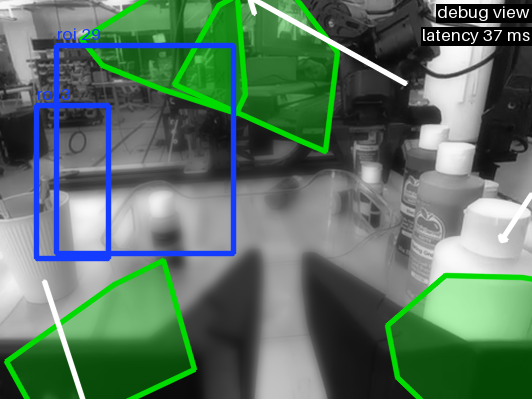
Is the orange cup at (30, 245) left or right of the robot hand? Left.
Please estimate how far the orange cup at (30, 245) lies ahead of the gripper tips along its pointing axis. 23.2 centimetres.
